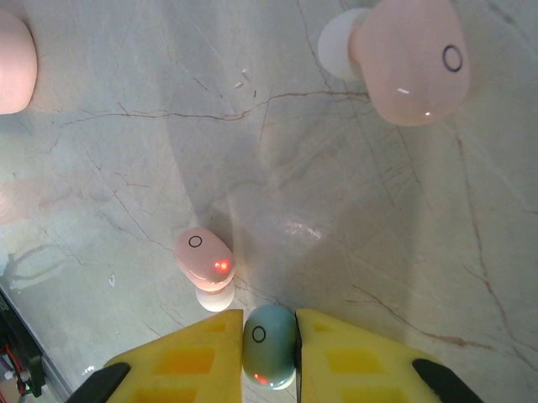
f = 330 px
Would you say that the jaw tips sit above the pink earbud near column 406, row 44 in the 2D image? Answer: No.
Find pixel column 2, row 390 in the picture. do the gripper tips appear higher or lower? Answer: Higher.
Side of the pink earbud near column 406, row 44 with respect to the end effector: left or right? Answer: Right.
